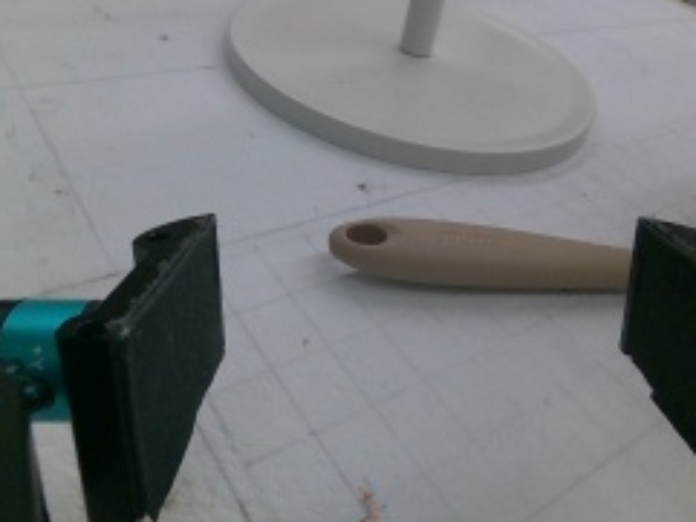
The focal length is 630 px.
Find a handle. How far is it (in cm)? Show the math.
Position in the image: (434, 252)
Edge pixels: (478, 287), (482, 227)
Size in pixels = sqrt((482 - 478)^2 + (287 - 227)^2) = 60 px
Physical size: about 2.1 cm
Depth = focal length * physical size / size in pixels = 630 * 2.1 / 60 = 22.1 cm
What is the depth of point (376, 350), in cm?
19.6
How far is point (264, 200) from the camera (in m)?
0.243
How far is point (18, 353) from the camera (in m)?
0.076
